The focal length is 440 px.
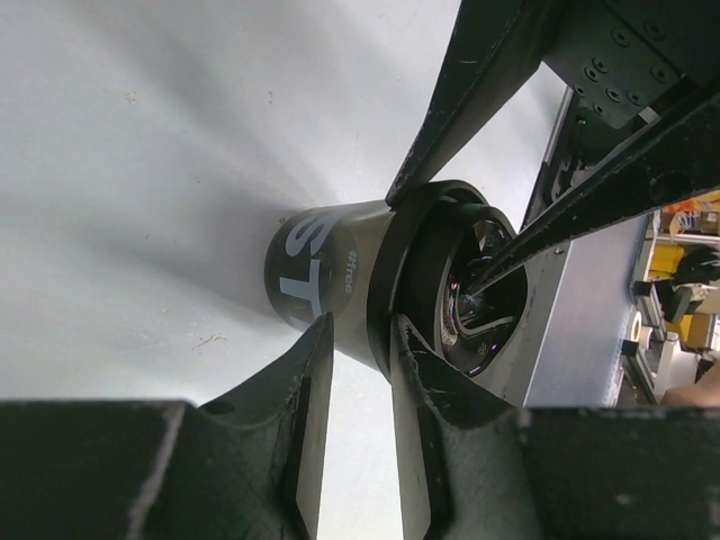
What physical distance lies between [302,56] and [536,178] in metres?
0.30

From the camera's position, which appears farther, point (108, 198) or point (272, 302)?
point (272, 302)

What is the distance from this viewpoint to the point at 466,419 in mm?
66

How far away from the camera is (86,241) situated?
16.7 cm

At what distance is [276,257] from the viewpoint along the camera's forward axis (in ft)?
0.71

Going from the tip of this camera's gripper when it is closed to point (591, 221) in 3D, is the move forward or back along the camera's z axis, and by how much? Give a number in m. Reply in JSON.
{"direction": "back", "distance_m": 0.019}

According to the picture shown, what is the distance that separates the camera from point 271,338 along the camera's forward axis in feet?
0.77

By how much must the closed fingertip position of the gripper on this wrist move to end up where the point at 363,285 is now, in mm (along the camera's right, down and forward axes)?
(2, -13, 12)

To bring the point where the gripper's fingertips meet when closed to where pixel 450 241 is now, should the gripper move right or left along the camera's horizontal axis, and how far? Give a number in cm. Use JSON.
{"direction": "right", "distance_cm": 3.1}

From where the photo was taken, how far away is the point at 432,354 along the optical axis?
105 mm

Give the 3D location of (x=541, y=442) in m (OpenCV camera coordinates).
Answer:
(0.013, 0.013, 0.032)

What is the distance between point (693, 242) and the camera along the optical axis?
3.11m

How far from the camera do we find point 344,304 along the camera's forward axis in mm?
173

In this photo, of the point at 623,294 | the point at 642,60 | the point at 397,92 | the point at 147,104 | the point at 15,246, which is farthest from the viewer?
the point at 623,294

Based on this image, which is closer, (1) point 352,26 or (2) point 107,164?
(2) point 107,164

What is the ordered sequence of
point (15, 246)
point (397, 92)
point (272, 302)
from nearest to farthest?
1. point (15, 246)
2. point (272, 302)
3. point (397, 92)

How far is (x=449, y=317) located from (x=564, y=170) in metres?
0.38

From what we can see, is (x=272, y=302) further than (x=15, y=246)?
Yes

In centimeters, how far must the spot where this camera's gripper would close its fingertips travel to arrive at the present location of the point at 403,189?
5.3

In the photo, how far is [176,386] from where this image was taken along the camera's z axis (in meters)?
0.20

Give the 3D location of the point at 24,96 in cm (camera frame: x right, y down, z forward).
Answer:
(-11.6, -6.1, 14.9)

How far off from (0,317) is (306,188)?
5.71 inches

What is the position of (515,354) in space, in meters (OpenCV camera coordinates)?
(0.156, 0.083, 0.449)

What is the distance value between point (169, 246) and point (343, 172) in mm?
112

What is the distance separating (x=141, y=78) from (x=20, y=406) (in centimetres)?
17.8

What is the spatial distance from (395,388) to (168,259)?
125 millimetres

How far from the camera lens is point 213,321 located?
0.685 ft
